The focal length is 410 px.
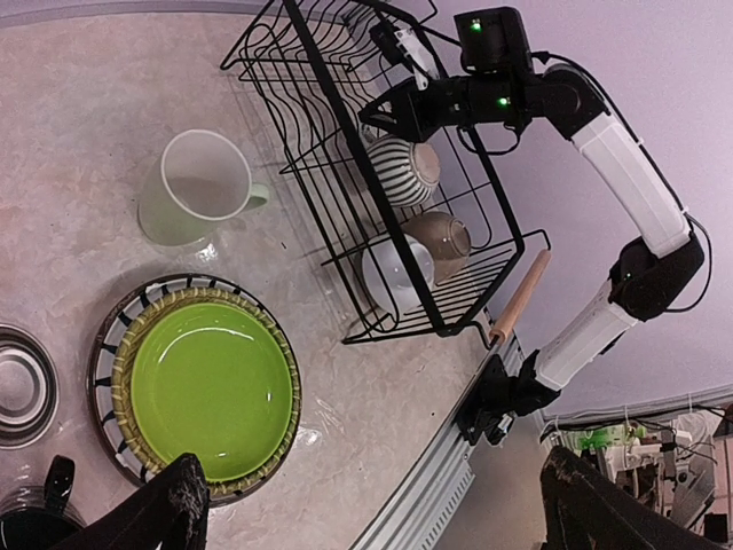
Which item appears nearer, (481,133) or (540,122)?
(540,122)

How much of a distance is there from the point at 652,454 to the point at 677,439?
0.584m

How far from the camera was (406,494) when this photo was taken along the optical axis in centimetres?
49.6

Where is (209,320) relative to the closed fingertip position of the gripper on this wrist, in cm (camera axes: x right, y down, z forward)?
(-13.6, -1.3, 23.1)

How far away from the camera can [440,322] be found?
38.4cm

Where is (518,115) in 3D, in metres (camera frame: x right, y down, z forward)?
(0.158, -0.169, 0.383)

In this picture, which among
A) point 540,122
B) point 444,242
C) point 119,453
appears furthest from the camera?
point 540,122

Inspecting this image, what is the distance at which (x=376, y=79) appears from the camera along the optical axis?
2.348 feet

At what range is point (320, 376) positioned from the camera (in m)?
0.452

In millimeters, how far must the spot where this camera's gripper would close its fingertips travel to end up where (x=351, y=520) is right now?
407

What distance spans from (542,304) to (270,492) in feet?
2.091

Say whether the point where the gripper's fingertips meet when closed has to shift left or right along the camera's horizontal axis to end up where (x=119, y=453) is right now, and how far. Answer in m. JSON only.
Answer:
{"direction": "left", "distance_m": 0.191}

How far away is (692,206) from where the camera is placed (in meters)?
0.535

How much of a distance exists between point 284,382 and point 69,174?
0.284 metres

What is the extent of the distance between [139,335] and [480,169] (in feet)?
1.868

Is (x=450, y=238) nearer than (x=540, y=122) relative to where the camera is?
Yes

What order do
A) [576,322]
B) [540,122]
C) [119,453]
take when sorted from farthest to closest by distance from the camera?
[540,122] → [576,322] → [119,453]

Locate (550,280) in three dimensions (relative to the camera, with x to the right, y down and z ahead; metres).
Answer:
(0.363, 0.008, 0.750)

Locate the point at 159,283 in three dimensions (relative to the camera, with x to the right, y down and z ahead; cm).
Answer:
(-17.8, 0.7, 31.6)

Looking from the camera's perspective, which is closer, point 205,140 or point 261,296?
point 205,140

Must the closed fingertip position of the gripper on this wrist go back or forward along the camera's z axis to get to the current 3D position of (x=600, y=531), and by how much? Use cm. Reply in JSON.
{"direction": "back", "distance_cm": 3.2}

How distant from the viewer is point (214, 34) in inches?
18.07

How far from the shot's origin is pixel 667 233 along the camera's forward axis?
1.161 ft

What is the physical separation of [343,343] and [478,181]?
14.60 inches

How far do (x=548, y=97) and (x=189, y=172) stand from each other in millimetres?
354

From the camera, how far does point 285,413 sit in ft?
1.161

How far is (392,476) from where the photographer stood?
489mm
